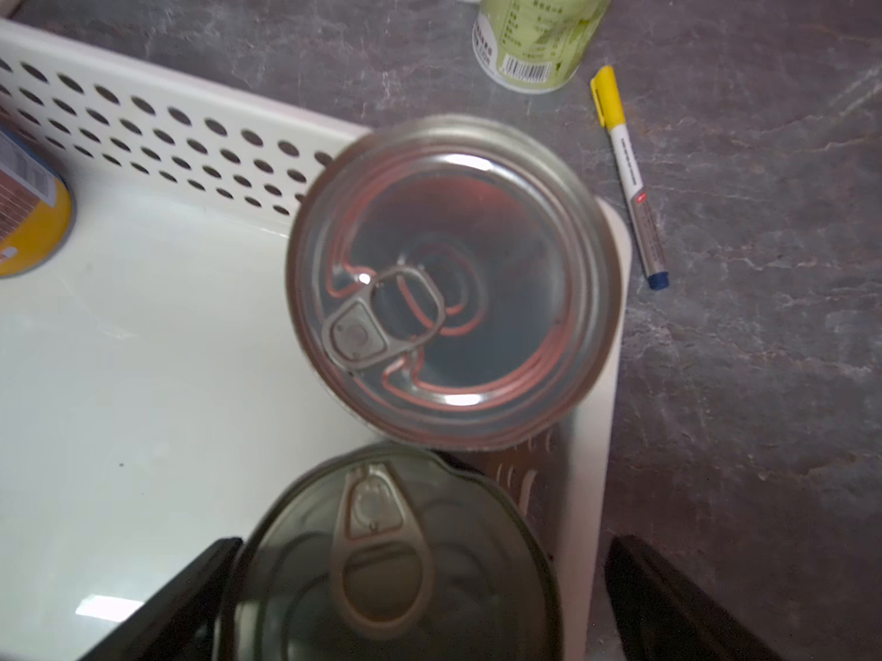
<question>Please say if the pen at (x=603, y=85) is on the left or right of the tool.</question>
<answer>right</answer>
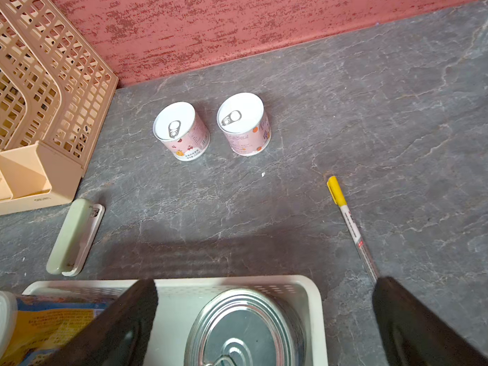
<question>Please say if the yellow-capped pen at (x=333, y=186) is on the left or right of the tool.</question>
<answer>right</answer>
